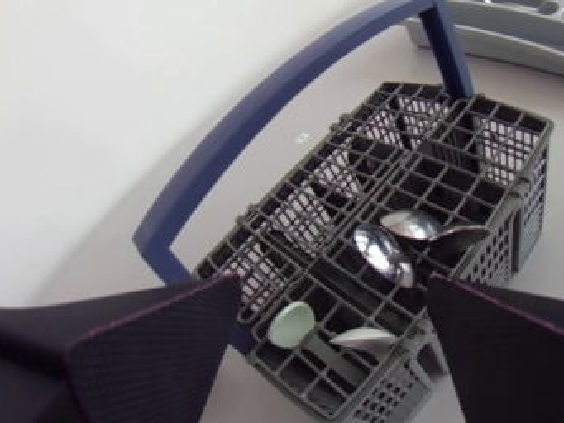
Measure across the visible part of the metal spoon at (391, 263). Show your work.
Actual span ≈ 3.5 cm
Opposite edges: (360, 225), (409, 286)
Apparent span = √((409 - 360)² + (286 - 225)²) = 78 px
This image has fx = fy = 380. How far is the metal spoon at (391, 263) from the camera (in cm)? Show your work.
Depth = focal length · actual span / apparent span = 380 · 3.5 / 78 = 17.1 cm
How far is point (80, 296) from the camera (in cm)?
47.8
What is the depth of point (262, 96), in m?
0.148
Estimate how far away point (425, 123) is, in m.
0.247
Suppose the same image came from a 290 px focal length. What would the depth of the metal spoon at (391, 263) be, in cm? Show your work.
Depth = focal length · actual span / apparent span = 290 · 3.5 / 78 = 13.0 cm
